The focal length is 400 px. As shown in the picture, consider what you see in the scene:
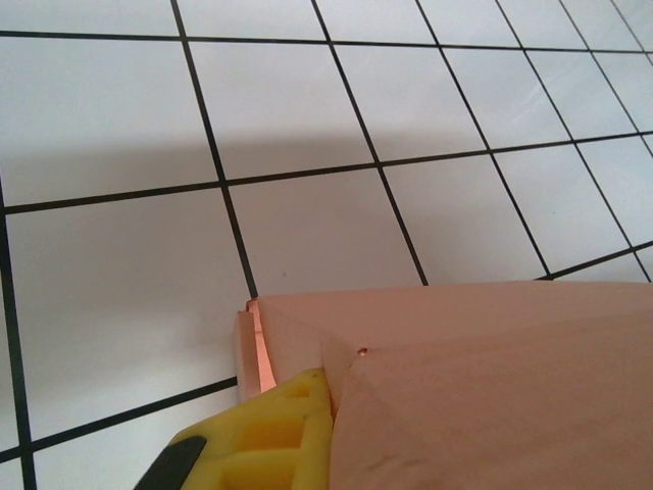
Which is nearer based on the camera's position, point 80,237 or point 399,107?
point 80,237

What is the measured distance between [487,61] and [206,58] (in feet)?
0.771

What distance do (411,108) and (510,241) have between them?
116 millimetres

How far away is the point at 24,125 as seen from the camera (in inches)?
7.61

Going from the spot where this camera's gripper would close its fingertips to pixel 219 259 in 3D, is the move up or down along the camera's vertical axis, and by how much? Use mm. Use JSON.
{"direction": "up", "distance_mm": 28}

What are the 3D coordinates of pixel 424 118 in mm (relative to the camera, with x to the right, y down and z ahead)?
(72, -92, 289)

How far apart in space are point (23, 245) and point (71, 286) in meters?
0.027

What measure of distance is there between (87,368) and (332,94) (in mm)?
209

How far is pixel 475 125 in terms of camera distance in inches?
12.03

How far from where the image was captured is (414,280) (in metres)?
0.237

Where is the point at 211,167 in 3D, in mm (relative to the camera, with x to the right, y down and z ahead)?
(-61, -43, 219)

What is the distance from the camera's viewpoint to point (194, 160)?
8.53 inches

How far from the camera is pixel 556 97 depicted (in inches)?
14.04

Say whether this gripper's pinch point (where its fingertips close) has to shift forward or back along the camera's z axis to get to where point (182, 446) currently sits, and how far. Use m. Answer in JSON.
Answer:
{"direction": "back", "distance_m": 0.032}

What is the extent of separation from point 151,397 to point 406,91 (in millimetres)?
253

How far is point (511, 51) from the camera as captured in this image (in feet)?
1.176

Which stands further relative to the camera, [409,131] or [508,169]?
[508,169]

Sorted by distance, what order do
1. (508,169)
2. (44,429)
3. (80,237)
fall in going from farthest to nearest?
(508,169) → (80,237) → (44,429)

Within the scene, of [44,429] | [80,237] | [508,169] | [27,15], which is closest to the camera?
[44,429]

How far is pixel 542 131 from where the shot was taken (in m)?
0.331

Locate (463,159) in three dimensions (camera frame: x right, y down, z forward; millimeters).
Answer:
(99, -62, 287)

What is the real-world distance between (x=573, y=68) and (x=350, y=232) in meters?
0.317

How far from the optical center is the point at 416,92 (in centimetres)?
29.6

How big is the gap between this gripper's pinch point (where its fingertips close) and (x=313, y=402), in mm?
18

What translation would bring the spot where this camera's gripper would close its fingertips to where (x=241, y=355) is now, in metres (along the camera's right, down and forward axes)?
(-0.037, 0.013, 0.080)

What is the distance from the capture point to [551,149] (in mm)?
327
